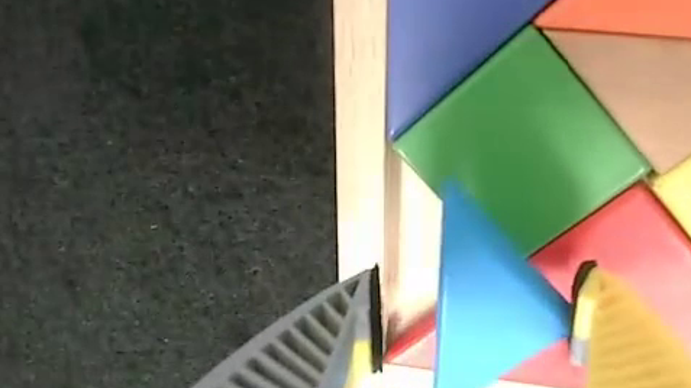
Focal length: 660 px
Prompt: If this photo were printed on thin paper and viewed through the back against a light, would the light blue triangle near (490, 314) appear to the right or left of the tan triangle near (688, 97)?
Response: Right.

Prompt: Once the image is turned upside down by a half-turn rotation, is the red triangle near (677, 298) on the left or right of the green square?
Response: Left.

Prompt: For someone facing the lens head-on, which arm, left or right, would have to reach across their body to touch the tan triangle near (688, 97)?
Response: Right.

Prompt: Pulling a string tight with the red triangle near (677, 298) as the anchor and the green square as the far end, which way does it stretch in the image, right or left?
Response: Left.

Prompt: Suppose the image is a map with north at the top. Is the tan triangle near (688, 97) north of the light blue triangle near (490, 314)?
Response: Yes.

